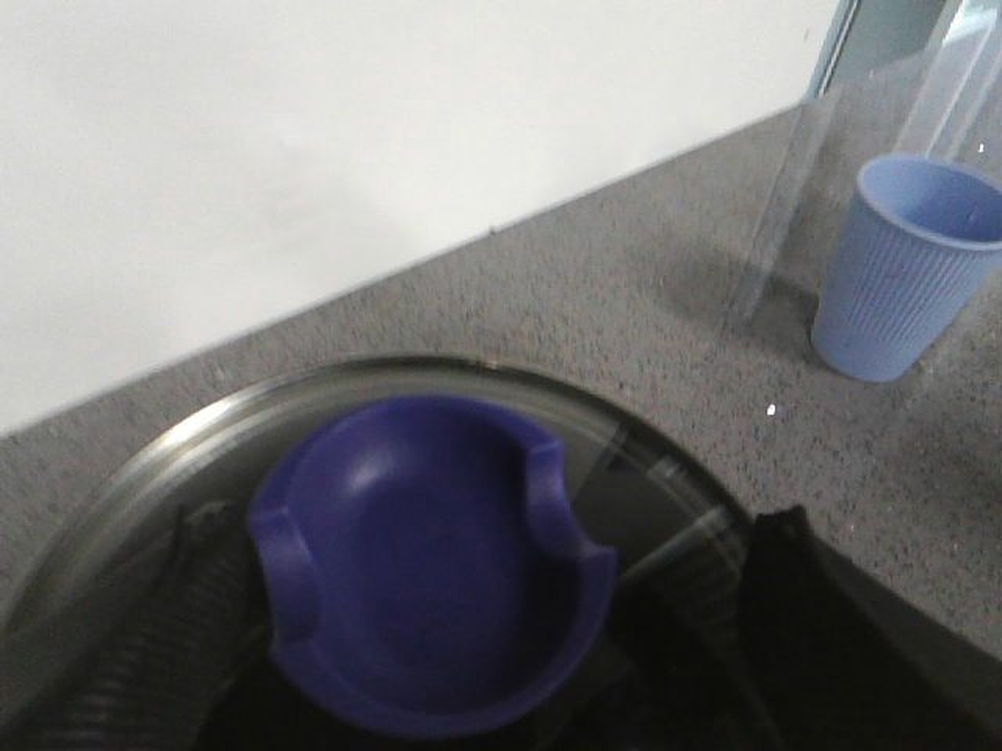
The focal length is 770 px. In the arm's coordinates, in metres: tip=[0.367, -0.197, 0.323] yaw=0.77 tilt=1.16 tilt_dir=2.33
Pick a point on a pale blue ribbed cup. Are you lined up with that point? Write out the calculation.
Pale blue ribbed cup: pixel (919, 249)
Where the gripper would land, going straight down: (494, 620)
Offset right in the image ≈ 0.205 m
Offset up in the image ≈ 0.237 m
Image right, in the arm's axes = (cos(yaw), sin(yaw)) = (cos(0.77), sin(0.77)) = (0.718, 0.696)
Image up, in the arm's axes = (-sin(yaw), cos(yaw)) = (-0.696, 0.718)
Move = offset right × image right + offset up × image up = 0.205 × (0.718, 0.696) + 0.237 × (-0.696, 0.718) = (-0.018, 0.313) m
New position = tip + move = (0.367, -0.197) + (-0.018, 0.313) = (0.349, 0.116) m
Length of the move = √((-0.018)² + 0.313²) = 0.314 m
Lined up (within 0.02 m)? 0.314 ≥ 0.02, so no
